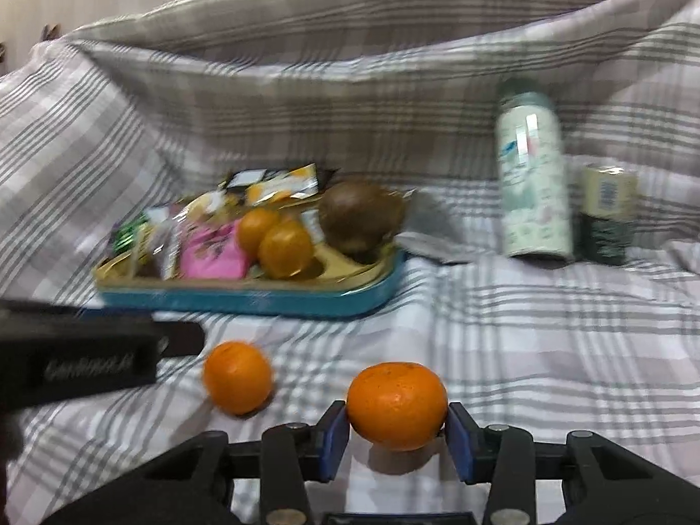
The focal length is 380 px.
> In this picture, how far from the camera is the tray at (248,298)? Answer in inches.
That's 10.3 inches.
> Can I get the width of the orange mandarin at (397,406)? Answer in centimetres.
Close to 3.7 centimetres.
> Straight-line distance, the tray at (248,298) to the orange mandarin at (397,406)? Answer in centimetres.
My estimate is 17.7 centimetres.
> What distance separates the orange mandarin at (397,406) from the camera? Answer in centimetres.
I'd say 13.0 centimetres.
